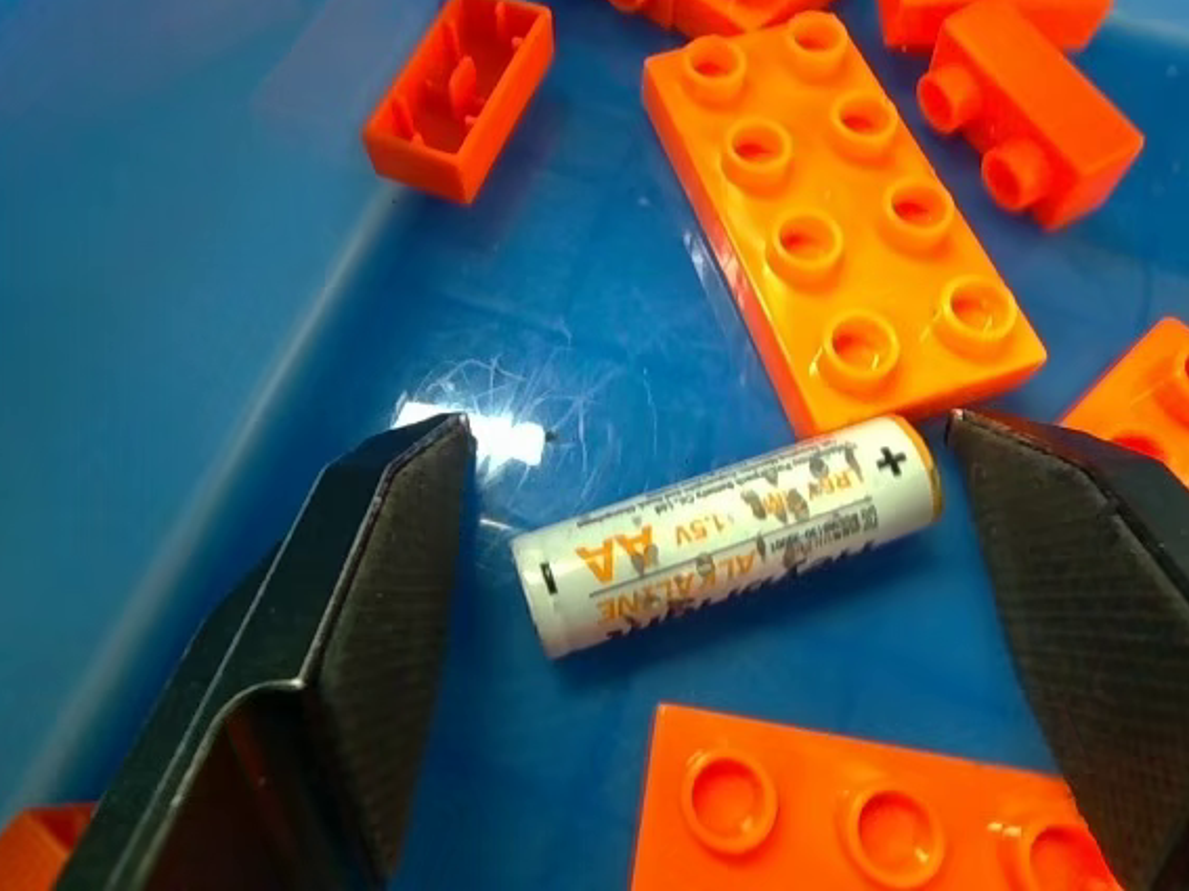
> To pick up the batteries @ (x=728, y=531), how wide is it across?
Around 0.5 in across.
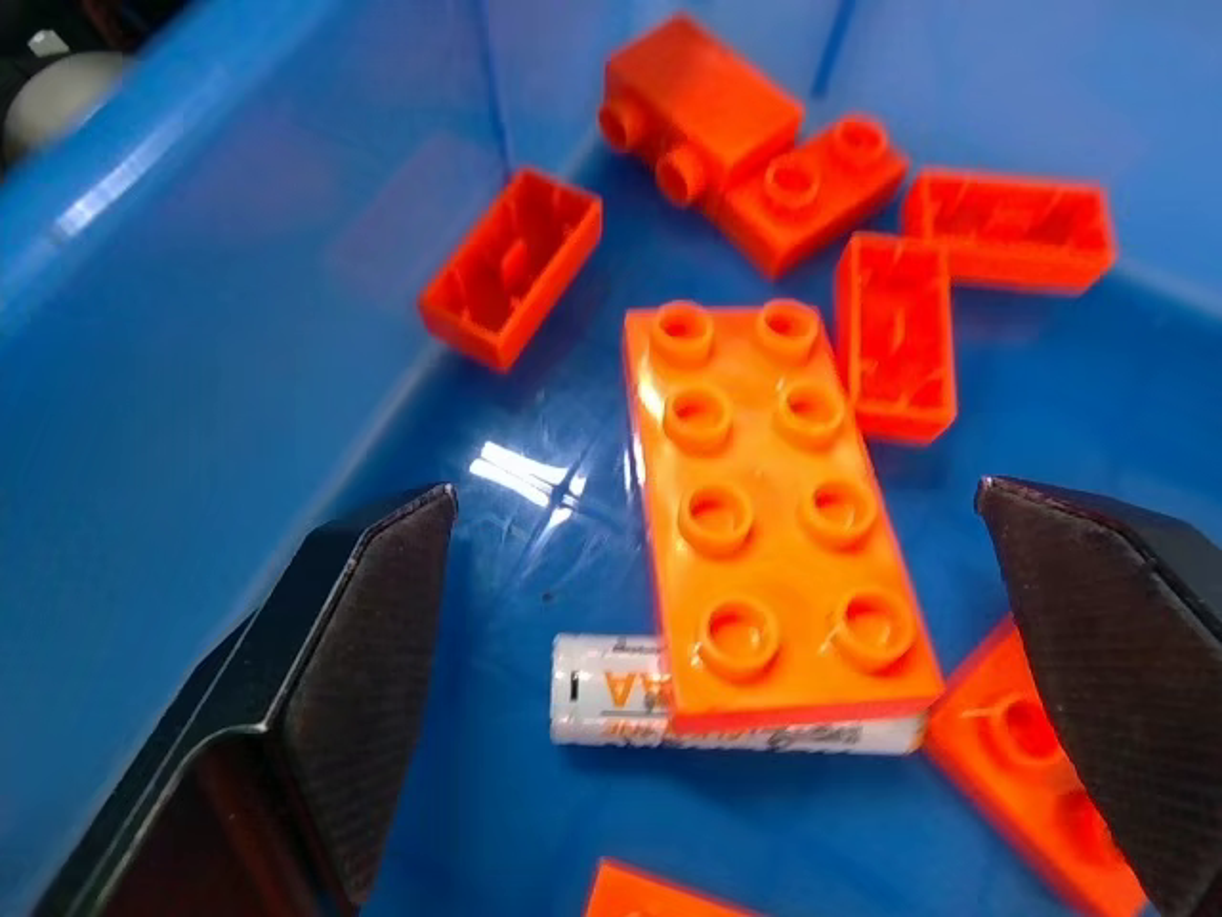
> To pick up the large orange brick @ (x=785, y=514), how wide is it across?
Around 1.2 in across.
